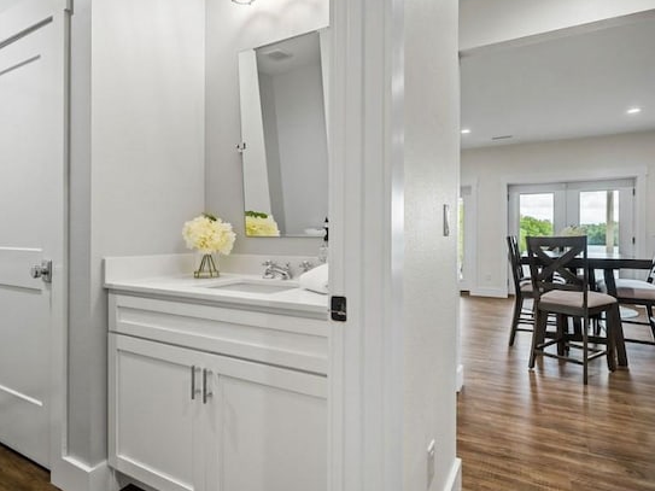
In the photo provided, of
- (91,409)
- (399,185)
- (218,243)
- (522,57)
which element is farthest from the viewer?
(522,57)

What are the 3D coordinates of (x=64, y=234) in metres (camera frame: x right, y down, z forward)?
(-1.08, -0.04, 1.72)

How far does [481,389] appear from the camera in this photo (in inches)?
113

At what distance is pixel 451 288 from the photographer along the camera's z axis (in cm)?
166

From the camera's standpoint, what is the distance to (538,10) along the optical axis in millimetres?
2453

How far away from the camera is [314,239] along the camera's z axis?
78.0 inches

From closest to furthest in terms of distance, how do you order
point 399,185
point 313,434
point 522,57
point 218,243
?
1. point 399,185
2. point 313,434
3. point 218,243
4. point 522,57

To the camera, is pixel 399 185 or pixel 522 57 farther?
pixel 522 57

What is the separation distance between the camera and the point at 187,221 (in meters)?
2.15

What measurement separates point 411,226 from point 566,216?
22.2 feet

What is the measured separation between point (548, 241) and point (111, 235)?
302 cm

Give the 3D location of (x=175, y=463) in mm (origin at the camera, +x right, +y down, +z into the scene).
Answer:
(-552, 793, 1531)

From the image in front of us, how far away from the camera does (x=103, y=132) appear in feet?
5.61

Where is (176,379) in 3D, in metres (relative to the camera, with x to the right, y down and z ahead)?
(-0.55, 0.48, 1.52)

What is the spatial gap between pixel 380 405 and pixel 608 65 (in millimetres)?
4216

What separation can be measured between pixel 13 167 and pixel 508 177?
6.81 meters

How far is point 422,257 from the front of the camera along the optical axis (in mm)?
1219

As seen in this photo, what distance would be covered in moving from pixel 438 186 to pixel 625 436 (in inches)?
73.5

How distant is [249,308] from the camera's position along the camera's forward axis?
1.33 metres

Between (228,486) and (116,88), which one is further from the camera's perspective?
(116,88)

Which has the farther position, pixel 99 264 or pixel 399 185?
pixel 99 264

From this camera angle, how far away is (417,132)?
3.75ft

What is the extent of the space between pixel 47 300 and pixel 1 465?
0.82 meters
